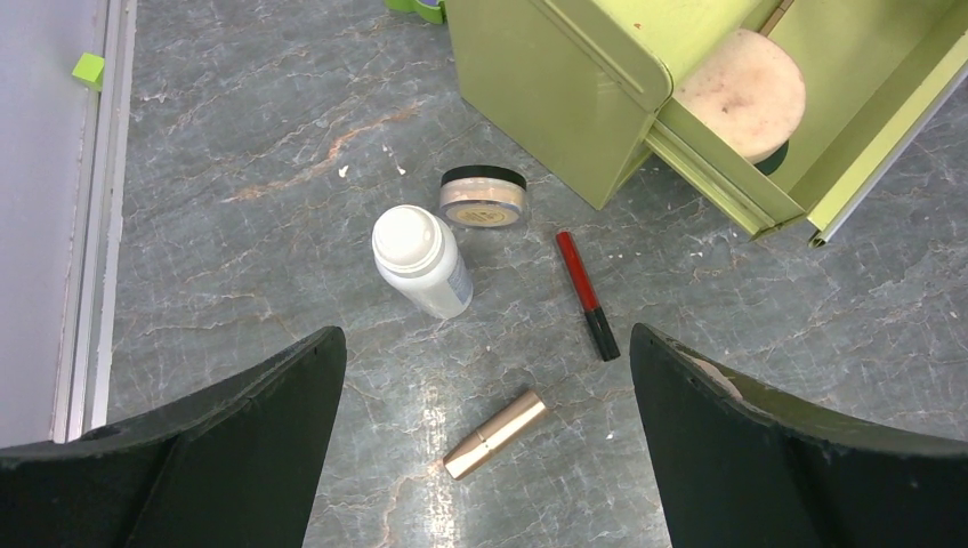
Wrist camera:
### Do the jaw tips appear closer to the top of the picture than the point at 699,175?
Nope.

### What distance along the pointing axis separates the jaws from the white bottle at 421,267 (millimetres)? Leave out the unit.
73

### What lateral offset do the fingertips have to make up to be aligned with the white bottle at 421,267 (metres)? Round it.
left by 0.03

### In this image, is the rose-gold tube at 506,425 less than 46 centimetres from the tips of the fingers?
Yep.

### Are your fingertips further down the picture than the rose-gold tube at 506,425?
Nope.

